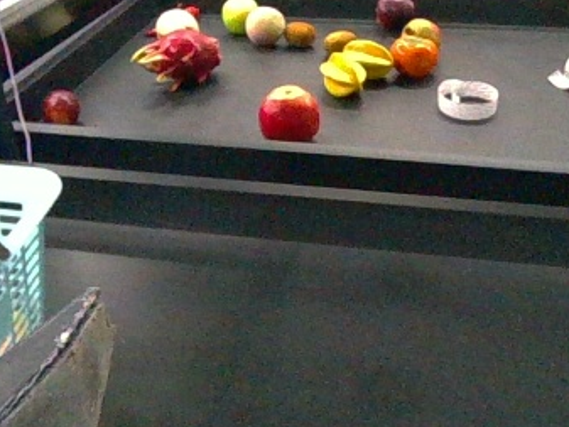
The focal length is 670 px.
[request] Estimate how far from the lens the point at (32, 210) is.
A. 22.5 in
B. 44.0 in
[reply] A.
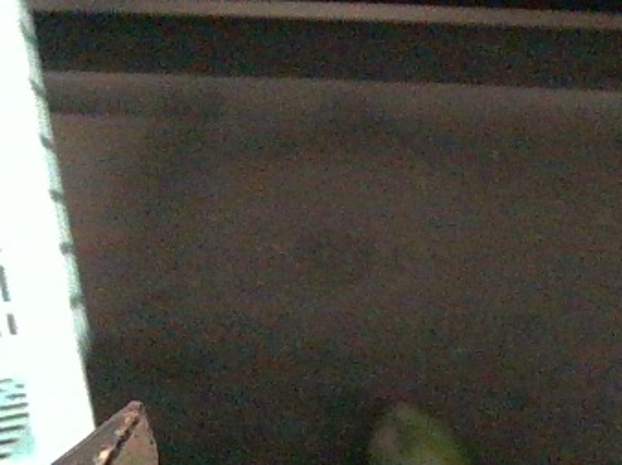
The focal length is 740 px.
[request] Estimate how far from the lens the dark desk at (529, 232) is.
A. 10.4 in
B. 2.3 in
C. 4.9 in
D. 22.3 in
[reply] D.
